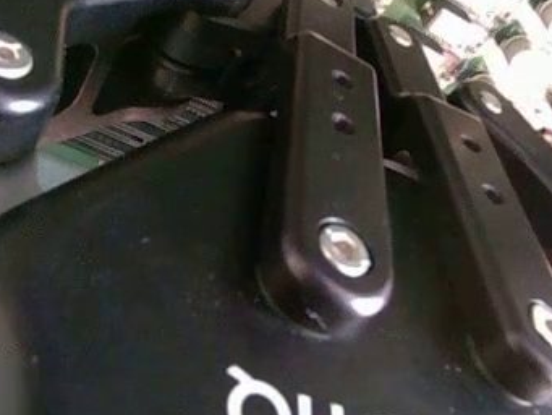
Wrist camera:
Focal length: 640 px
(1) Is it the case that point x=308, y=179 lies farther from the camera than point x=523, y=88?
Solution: Nope
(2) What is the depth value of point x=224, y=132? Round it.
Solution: ~9 cm
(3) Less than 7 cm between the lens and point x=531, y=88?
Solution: Nope
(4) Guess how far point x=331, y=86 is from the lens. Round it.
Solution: ~10 cm
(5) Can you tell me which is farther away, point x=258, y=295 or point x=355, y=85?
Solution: Point x=355, y=85
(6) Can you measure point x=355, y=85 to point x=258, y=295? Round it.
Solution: ~4 cm
